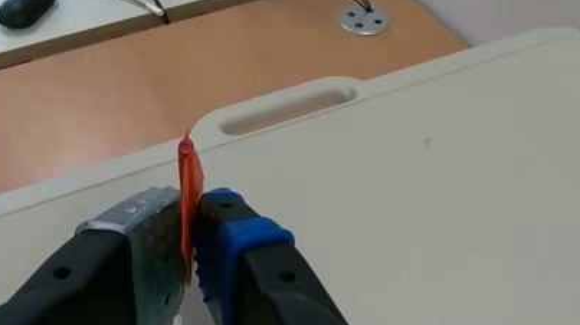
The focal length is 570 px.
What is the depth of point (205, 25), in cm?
84.1
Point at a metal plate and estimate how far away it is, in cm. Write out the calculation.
Location: (360, 22)
Endpoints: (340, 20), (390, 20)
Apparent size = 390 − 340 = 50 px
True size ≈ 7.4 cm
Distance from the camera = focal length × true size / apparent size = 570 × 7.4 / 50 = 84.4 cm
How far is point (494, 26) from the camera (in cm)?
73.0
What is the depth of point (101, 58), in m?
0.800
